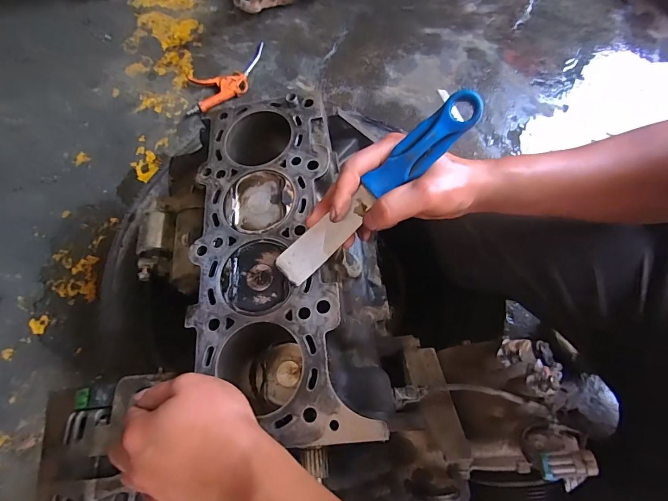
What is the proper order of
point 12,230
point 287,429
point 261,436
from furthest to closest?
1. point 12,230
2. point 287,429
3. point 261,436

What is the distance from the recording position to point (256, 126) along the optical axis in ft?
1.48

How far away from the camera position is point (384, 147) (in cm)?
29.1

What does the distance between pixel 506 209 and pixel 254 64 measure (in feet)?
2.31

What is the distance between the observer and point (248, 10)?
822mm

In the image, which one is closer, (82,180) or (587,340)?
(587,340)

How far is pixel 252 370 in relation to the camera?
38.6cm

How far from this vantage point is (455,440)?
0.37 meters

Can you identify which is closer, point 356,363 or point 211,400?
point 211,400

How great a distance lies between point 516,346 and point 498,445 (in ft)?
0.34

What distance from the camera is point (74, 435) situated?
1.178 ft

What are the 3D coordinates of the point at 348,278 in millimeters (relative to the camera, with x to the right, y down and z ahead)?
(17, 35, 438)

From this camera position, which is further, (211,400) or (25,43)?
(25,43)

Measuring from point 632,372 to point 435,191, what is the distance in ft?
1.08

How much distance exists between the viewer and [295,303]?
0.32 meters

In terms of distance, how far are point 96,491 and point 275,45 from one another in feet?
2.89

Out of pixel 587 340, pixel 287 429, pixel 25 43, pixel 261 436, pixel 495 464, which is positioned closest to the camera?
pixel 261 436

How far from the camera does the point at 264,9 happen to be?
87.4 cm

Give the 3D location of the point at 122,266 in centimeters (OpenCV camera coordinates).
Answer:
(-33.1, 2.5, 56.7)

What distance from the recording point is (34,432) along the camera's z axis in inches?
24.68

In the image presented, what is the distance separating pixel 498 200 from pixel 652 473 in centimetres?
31.5

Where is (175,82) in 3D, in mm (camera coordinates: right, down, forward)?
(-361, -384, 824)

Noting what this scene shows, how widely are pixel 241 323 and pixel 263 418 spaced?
0.08 m
